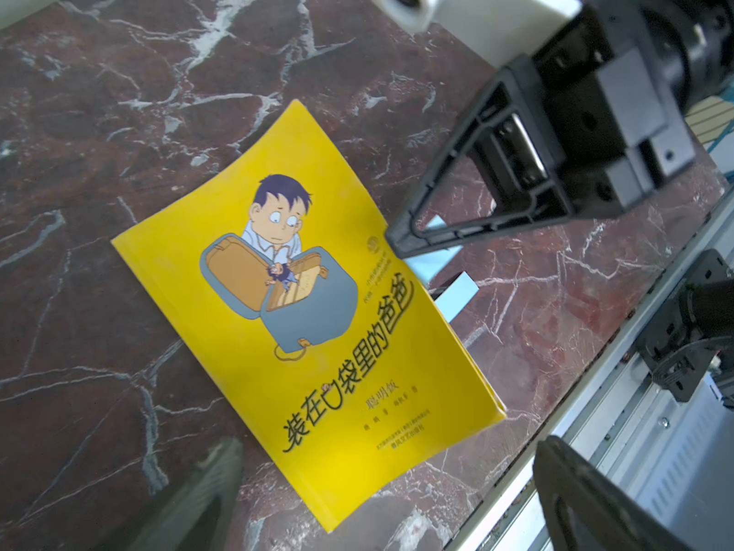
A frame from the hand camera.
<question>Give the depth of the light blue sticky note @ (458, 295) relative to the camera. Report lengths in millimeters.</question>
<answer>258 mm.</answer>
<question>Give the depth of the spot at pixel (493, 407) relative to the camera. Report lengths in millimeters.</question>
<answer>136 mm.</answer>
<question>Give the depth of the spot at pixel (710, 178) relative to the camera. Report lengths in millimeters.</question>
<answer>410 mm.</answer>
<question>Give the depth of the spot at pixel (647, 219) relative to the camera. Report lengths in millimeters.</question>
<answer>352 mm.</answer>
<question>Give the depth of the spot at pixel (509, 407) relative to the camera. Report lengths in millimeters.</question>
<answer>248 mm.</answer>
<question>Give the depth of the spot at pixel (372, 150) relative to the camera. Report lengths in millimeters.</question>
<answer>275 mm.</answer>
